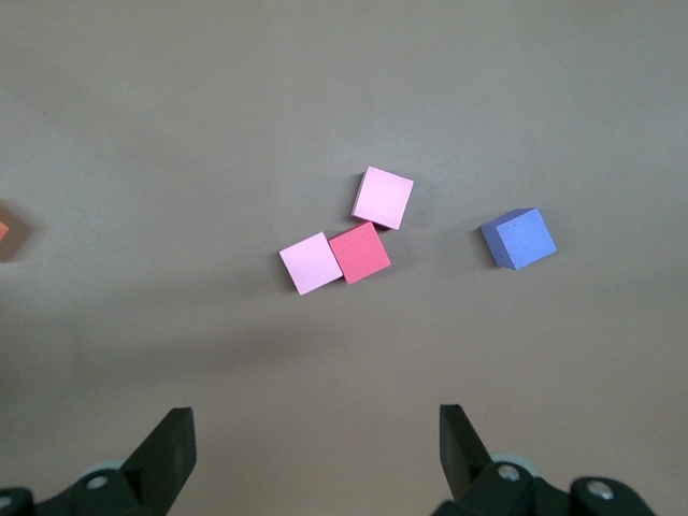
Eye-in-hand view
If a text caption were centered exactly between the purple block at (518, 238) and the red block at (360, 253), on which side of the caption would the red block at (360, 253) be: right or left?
left
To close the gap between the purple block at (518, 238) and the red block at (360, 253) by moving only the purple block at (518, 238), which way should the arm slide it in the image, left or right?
left
